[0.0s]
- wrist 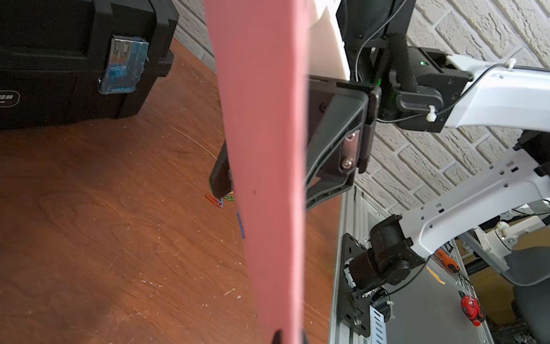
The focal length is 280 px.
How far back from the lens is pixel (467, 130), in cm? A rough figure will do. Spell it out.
sixty-four centimetres
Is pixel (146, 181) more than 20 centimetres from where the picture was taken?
yes
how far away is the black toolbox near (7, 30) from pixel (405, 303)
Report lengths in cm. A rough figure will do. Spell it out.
seventy-two centimetres
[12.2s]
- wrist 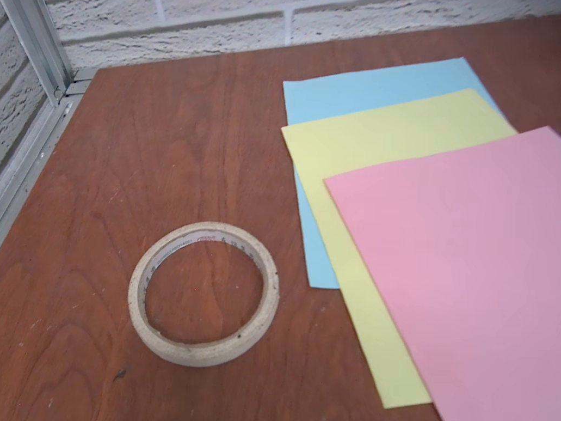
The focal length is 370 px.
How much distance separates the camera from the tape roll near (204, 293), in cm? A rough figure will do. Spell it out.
twenty-three centimetres
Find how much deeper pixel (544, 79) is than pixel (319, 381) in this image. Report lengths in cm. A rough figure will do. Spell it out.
fifteen centimetres
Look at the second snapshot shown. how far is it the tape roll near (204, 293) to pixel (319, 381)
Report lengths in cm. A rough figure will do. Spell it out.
eight centimetres
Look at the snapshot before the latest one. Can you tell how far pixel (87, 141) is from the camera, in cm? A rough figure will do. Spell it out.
thirty-eight centimetres
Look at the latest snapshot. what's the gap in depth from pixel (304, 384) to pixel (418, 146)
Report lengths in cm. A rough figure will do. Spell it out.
eleven centimetres
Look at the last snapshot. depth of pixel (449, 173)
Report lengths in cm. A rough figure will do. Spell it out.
twenty-eight centimetres
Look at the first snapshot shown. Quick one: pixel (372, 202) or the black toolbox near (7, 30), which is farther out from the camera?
pixel (372, 202)
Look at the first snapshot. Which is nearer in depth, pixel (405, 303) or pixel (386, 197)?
pixel (405, 303)
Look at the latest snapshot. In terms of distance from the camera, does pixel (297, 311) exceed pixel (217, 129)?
no
